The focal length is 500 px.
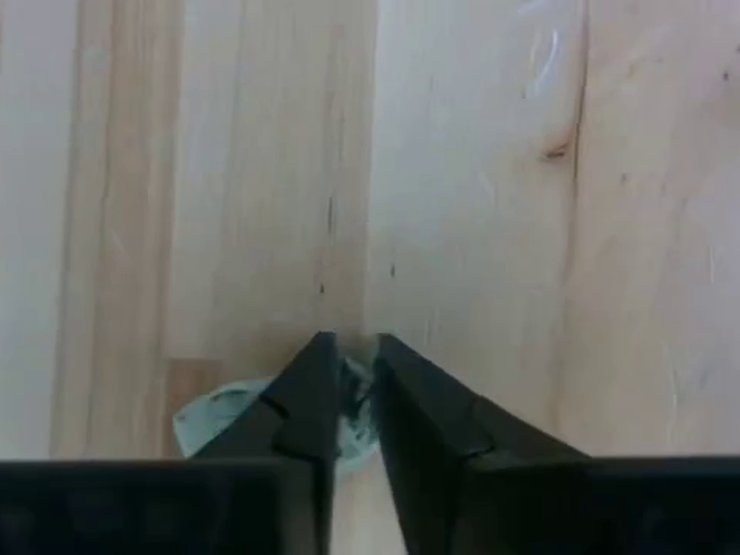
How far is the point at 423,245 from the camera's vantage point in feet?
0.34

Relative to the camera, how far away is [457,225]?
0.10 metres

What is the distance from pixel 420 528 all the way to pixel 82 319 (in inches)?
3.08

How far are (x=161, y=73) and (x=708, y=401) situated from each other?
0.13 metres

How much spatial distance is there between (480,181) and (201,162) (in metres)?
0.06

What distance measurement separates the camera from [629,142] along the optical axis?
0.11m

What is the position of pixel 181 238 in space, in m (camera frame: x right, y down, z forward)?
(-0.040, -0.008, 0.102)

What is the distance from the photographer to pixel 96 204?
0.10 m

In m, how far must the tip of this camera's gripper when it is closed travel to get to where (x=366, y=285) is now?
0.02

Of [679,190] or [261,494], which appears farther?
[679,190]

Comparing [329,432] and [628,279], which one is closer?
[329,432]

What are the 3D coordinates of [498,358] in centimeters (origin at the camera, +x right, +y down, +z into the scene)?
(2.6, 1.6, 10.6)

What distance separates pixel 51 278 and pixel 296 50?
7.1cm

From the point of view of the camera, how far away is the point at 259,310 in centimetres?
10.2

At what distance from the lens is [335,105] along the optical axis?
0.341 ft

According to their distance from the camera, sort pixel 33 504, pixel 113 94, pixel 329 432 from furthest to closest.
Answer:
pixel 113 94
pixel 329 432
pixel 33 504

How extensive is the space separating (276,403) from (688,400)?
8.5 centimetres

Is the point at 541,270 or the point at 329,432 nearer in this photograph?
the point at 329,432

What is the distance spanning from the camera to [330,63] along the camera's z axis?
104 mm

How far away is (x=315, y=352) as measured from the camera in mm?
93

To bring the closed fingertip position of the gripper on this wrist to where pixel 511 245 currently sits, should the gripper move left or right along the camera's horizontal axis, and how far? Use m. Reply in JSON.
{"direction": "right", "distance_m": 0.029}

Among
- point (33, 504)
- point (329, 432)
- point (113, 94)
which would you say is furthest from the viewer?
point (113, 94)

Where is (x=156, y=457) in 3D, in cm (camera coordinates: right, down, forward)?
(-4.5, 3.8, 10.1)

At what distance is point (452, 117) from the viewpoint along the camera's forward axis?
105 millimetres

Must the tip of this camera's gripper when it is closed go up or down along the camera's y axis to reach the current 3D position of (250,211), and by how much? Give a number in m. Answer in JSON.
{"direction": "up", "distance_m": 0.032}

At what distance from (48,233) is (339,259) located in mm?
63

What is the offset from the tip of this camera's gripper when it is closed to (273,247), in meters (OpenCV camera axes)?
(-0.019, -0.024, -0.006)
